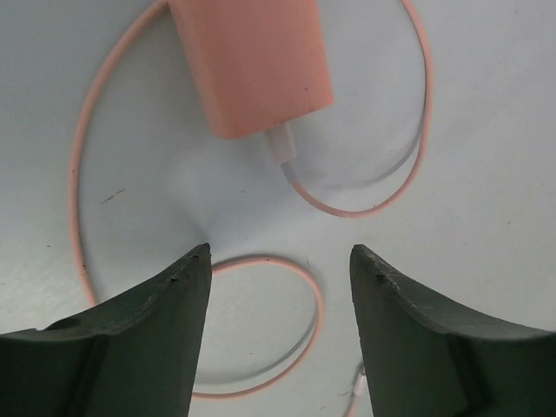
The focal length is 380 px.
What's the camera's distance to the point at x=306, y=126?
150 mm.
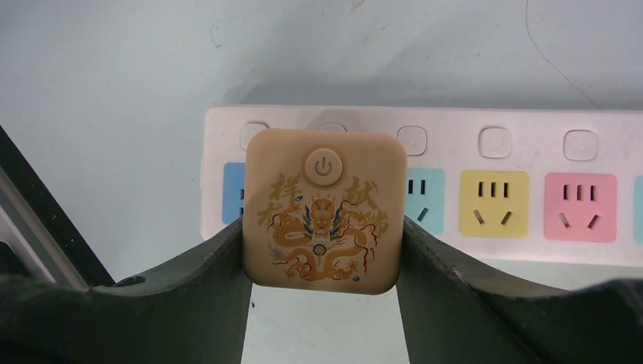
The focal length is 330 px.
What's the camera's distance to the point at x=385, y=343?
198 mm.
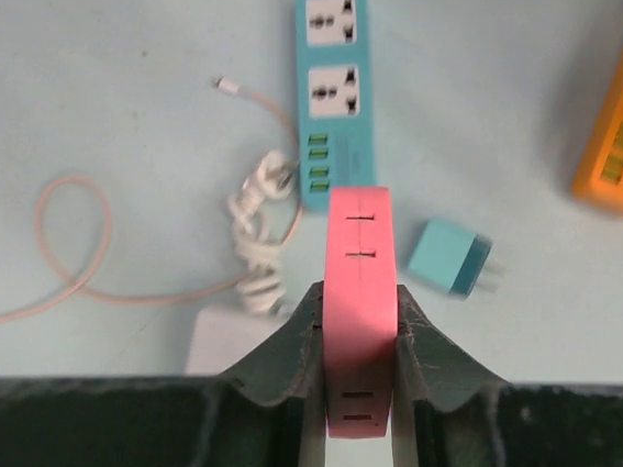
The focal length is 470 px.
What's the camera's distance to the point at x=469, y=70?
328 mm.
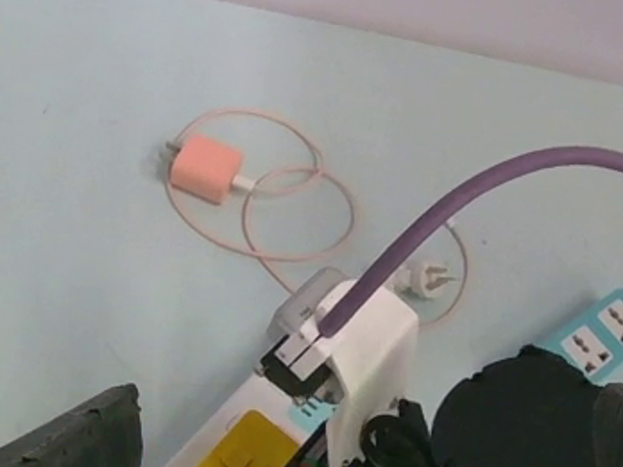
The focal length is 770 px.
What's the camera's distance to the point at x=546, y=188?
709 mm.
